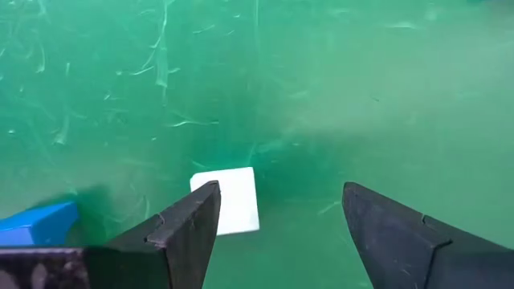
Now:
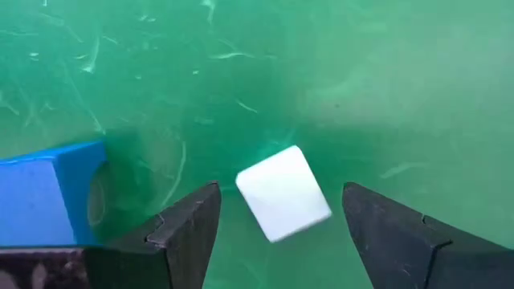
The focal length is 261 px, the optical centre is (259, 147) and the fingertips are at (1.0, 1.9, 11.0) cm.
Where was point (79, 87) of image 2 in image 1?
[52, 156]
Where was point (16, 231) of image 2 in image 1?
out of view
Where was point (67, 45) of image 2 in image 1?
[41, 122]
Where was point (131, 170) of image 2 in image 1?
[101, 226]
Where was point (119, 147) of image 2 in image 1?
[89, 205]
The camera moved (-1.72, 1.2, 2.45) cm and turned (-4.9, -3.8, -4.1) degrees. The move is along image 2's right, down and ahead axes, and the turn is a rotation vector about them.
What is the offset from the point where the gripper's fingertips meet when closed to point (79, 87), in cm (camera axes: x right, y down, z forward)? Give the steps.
Match in image 1: (52, 156)
Lens distortion: small
Without the rotation = (52, 156) rotated by (4.9, 3.8, 4.1) degrees = (79, 120)
Disparity in y = 120 - 87 = 33 px
Pixels from centre = 120 - 147 = -27 px
Depth = (focal length * move down - pixels from centre * move ahead) / disparity = (261 * 1.2 - (-27) * 2.45) / 33 = (313.2 - (-66.15)) / 33 = 379.35 / 33 = 11.5 cm
Right of the camera = (x - centre x) * depth / focal length = (79 - 259) * 11.5 / 261 = -7.9 cm
Down from the camera = (y - centre y) * depth / focal length = (87 - 147) * 11.5 / 261 = -2.6 cm
Offset = (right, down, depth) - fingertips = (-7.9, -2.6, 11.5) - (1.0, 1.9, 11.0) = (-8.9, -4.5, 0.5) cm
If I closed now, would that point be between the fingertips? no
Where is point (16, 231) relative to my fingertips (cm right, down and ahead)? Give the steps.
Match in image 1: out of view, so can't triangulate
Estimated depth ~ 9.1 cm
Right of the camera = (x - centre x) * depth / focal length = (16 - 259) * 9.1 / 261 = -8.5 cm
Down from the camera = (y - centre y) * depth / focal length = (231 - 147) * 9.1 / 261 = 2.9 cm
Offset = (right, down, depth) - fingertips = (-8.5, 2.9, 9.1) - (1.0, 1.9, 11.0) = (-9.5, 1.0, -1.9) cm
If I closed now, would that point be between the fingertips? no
